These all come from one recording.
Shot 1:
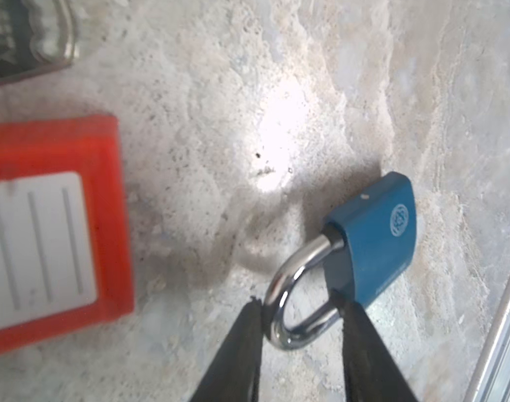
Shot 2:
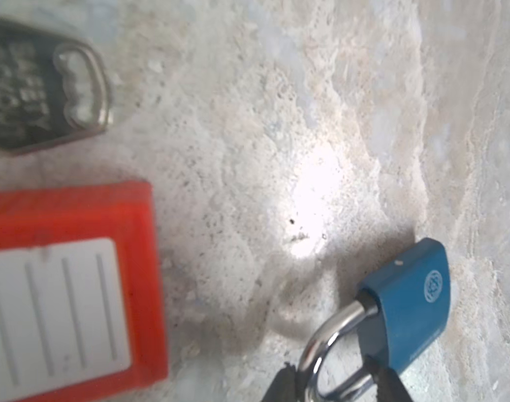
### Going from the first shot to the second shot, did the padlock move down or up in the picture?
down

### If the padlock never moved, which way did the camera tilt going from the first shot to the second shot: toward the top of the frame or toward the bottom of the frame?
toward the top of the frame

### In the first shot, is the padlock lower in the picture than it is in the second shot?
no

